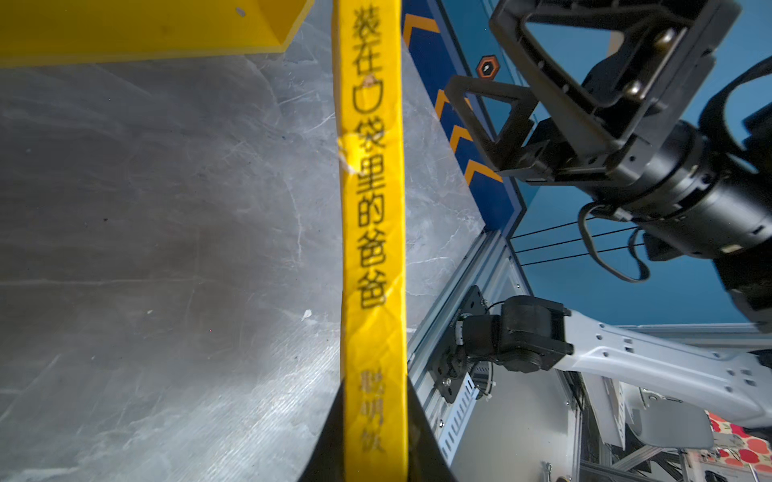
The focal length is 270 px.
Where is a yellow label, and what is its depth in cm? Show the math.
Location: (366, 21)
Opposite edges: (343, 241), (405, 240)
Span in the image = √((405 - 343)² + (241 - 240)²) = 62 px
True span ≈ 1.5 cm
Depth = focal length · true span / span in the image = 270 · 1.5 / 62 = 6.5 cm
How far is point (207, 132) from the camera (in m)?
0.252
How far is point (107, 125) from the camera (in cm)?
20.4
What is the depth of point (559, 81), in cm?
12.7
